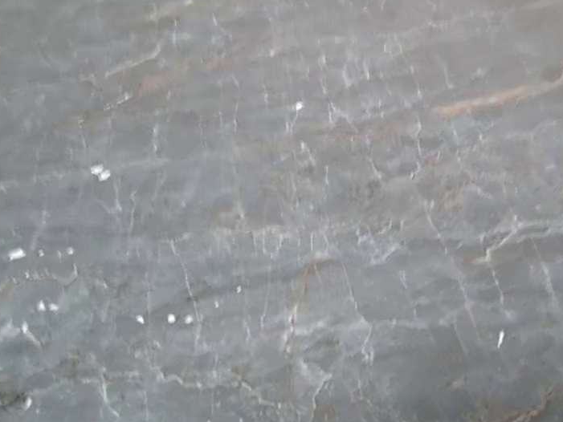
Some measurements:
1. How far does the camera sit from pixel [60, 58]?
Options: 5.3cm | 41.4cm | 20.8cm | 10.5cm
41.4cm
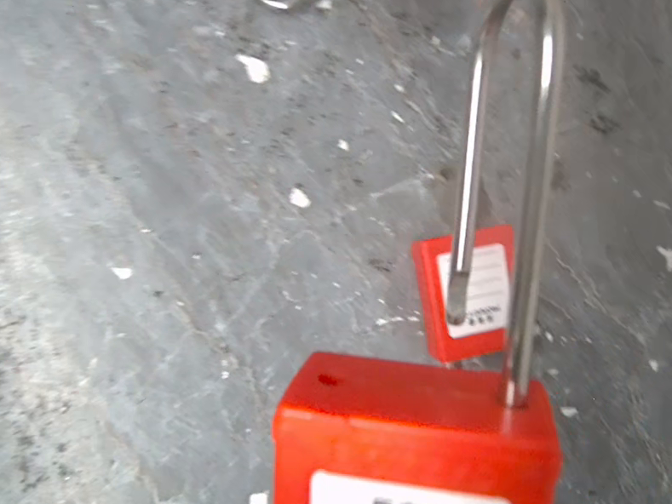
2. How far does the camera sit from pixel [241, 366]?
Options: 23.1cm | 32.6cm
23.1cm
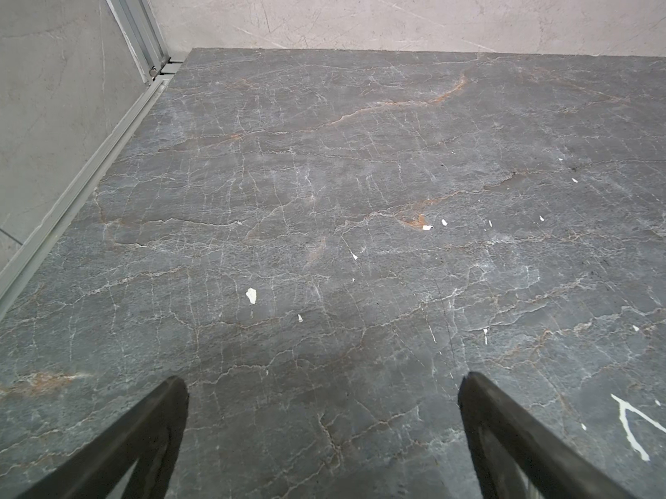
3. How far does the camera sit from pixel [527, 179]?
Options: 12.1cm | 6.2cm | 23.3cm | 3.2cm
23.3cm
